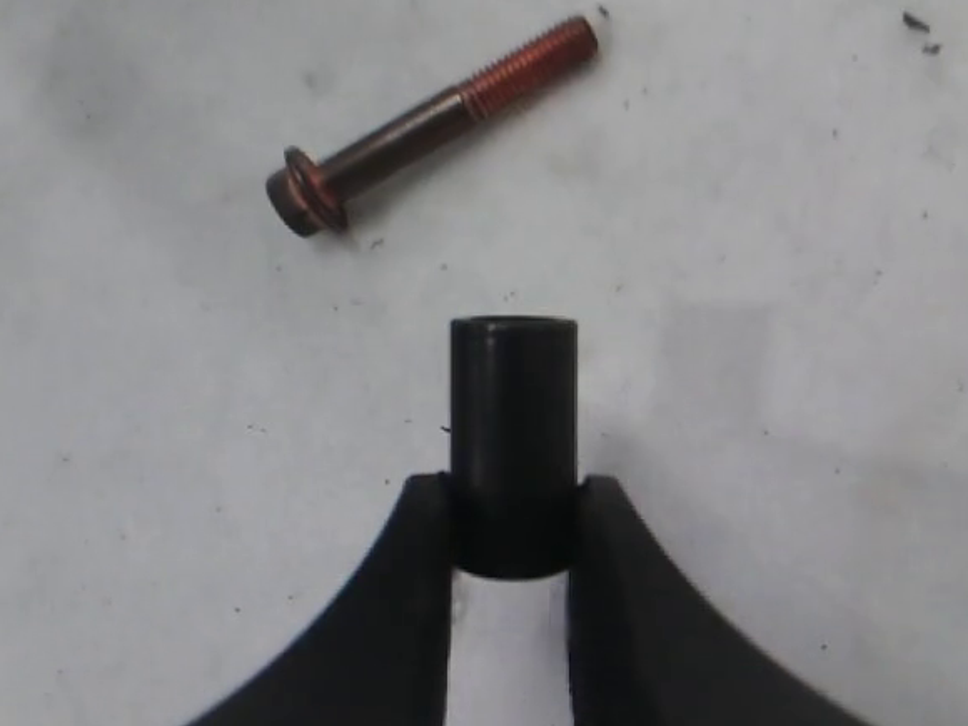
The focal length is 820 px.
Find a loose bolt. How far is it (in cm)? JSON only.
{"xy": [433, 126], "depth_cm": 17.2}
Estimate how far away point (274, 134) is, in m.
0.188
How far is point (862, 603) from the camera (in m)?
0.148
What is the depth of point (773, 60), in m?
0.163
